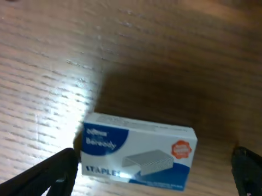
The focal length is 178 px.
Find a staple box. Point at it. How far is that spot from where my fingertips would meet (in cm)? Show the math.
Where the fingertips would meet: at (151, 162), depth ≈ 9.5 cm
Staple box: at (138, 155), depth ≈ 7.9 cm
Forward = object depth − fingertip depth = 7.9 − 9.5 = -1.6 cm
Right of the fingertips ≈ -0.6 cm
Down from the fingertips ≈ -0.9 cm
Distance = √(forward² + right² + down²) = √((-1.6)² + (-0.6)² + (-0.9)²) = 1.9 cm
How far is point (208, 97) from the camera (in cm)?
8.7
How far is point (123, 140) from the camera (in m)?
0.08
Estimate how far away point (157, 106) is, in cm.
8.9
